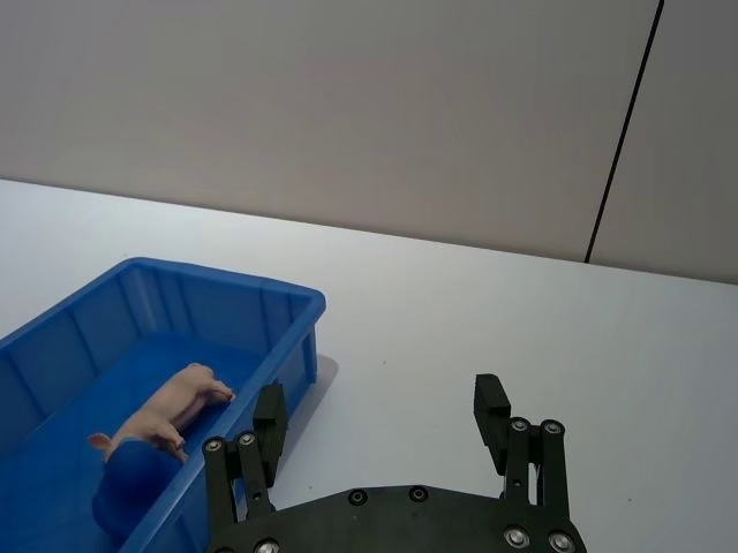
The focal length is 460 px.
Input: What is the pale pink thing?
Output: A toy pig
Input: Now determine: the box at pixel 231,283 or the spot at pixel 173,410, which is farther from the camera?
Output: The box.
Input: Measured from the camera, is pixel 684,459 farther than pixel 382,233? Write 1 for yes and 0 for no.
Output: 0
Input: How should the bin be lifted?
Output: By its rim, keeping it level
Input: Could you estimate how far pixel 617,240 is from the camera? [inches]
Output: 18.8 inches.
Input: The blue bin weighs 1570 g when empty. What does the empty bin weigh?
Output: 1570 g
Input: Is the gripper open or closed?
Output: The gripper is open.
